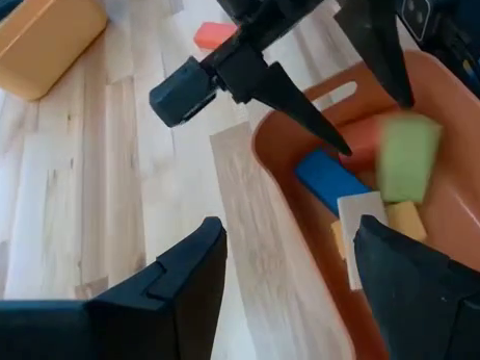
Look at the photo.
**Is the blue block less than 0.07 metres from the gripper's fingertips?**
No.

